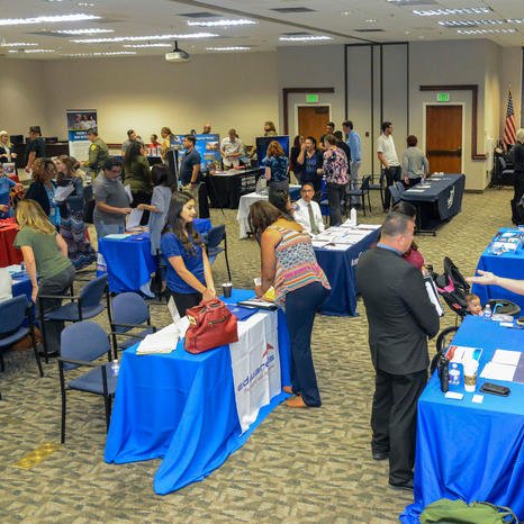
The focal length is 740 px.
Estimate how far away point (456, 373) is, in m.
3.83
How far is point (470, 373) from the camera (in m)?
3.72
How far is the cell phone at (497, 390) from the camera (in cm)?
368.9
